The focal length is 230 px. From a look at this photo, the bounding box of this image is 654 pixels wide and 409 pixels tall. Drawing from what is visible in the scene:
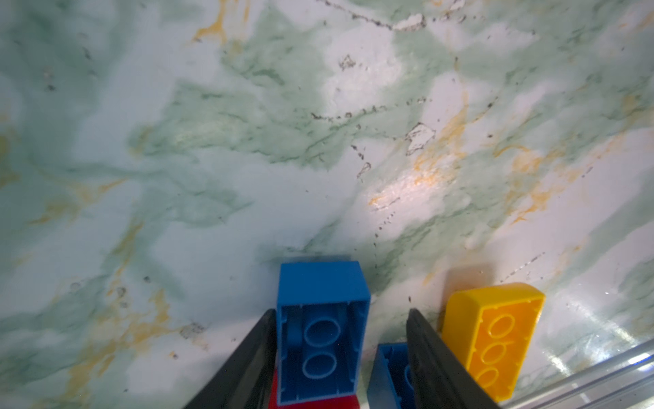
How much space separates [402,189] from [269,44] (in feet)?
0.223

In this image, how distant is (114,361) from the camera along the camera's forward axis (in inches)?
3.81

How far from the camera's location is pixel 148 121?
7.1 centimetres

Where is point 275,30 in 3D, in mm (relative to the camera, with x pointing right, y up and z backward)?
(-20, 45, -70)

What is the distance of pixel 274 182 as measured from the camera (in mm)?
84

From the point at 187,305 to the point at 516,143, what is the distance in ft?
0.499

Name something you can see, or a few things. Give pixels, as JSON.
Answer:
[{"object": "red lego", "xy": [327, 404]}]

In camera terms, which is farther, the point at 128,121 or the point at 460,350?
the point at 460,350

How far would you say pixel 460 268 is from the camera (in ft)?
0.377

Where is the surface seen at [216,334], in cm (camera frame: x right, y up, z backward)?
(-5.5, -6.0, -10.2)

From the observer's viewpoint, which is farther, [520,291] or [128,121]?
[520,291]

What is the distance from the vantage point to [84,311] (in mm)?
87

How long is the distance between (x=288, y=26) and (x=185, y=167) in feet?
0.178

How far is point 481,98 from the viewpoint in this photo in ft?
0.290

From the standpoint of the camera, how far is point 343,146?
0.278ft

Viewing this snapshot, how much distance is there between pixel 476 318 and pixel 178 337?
0.127 metres

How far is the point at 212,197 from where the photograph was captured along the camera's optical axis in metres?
0.082

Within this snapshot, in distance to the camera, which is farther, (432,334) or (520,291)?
(520,291)
